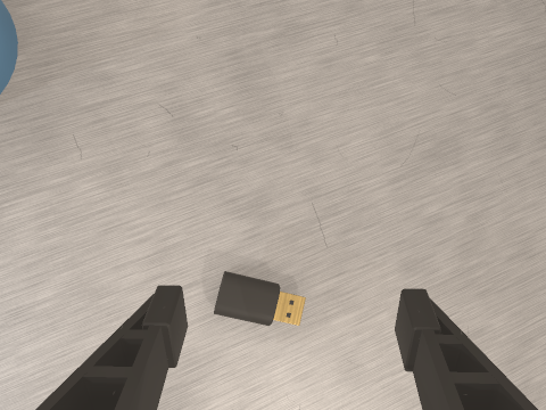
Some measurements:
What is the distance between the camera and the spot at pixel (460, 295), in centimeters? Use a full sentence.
Looking through the camera, the spot at pixel (460, 295) is about 20.9 cm away.
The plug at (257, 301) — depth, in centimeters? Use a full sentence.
Measured from the camera, the plug at (257, 301) is 18.3 cm away.
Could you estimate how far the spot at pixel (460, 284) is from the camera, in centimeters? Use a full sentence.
Along the camera's viewing axis, the spot at pixel (460, 284) is 21.0 cm out.
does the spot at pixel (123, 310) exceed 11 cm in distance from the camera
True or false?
true
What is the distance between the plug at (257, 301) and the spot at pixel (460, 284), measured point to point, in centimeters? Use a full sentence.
Measured point to point, the plug at (257, 301) and the spot at pixel (460, 284) are 9.9 cm apart.
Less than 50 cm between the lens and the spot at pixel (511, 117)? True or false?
true
